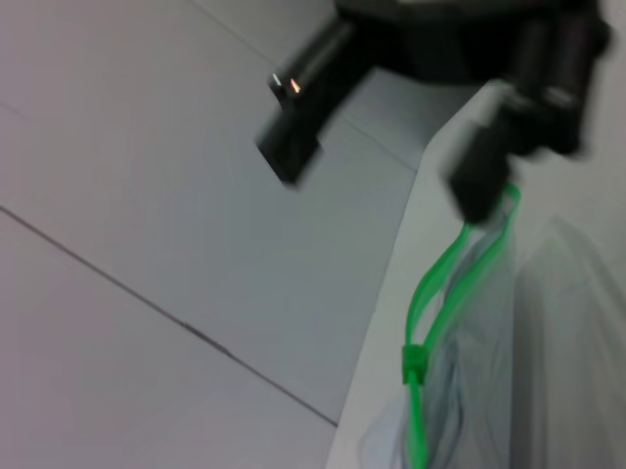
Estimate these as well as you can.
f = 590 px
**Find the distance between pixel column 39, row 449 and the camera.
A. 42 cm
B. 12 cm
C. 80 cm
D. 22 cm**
A.

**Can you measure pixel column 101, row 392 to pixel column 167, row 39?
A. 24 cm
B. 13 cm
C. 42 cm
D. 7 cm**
C.

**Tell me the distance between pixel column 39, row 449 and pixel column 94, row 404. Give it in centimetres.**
5 cm.

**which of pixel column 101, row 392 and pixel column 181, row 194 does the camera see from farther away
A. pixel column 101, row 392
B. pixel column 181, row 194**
B.

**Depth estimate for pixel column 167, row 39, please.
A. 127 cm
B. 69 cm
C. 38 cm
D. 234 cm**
B.

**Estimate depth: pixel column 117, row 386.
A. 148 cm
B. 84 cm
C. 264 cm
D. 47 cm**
D.

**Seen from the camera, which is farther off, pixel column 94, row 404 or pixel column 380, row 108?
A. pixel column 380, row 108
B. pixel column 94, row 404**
A.

